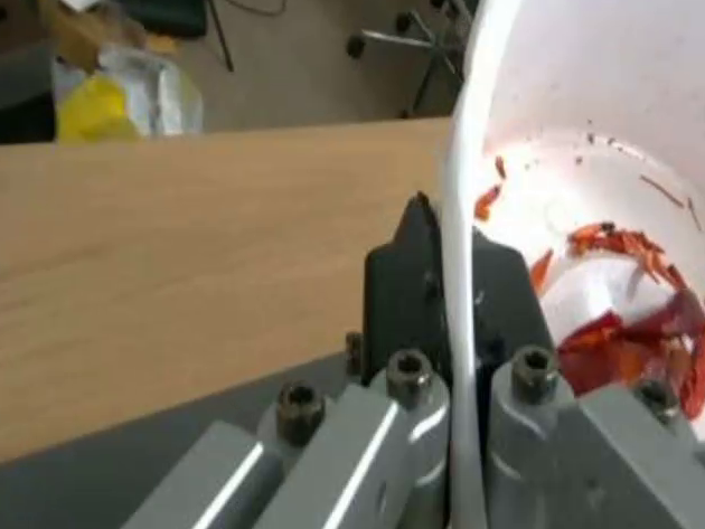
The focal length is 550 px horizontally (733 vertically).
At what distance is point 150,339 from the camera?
49.6 centimetres

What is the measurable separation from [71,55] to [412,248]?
167.2 centimetres

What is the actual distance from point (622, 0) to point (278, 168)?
496 mm

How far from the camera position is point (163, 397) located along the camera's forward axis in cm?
47.6

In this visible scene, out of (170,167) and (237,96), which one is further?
(237,96)

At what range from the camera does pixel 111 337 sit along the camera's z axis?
48.6 centimetres

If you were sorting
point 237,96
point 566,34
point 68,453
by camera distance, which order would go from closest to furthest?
point 566,34 → point 68,453 → point 237,96

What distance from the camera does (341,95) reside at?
2134mm

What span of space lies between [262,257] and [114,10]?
1380mm

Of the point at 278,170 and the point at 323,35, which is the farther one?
the point at 323,35

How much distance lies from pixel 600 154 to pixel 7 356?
454mm

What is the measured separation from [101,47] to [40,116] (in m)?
0.82

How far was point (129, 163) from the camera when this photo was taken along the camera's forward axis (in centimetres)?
58.4

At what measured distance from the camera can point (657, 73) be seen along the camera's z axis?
0.22 metres

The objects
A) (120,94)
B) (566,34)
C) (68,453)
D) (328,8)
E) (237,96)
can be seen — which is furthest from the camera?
(328,8)

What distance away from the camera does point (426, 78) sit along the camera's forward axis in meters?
2.23

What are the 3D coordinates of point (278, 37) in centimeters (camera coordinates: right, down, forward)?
(-29.0, -68.9, 216.9)

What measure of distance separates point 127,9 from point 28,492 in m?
1.60

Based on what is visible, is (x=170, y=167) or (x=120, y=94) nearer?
(x=170, y=167)

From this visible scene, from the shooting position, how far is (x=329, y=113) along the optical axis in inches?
80.96

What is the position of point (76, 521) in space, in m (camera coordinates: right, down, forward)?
(-0.200, 0.141, 0.411)

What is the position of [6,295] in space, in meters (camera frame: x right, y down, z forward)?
(-0.292, 0.019, 0.475)

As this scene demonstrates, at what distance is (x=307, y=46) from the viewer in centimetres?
221.2
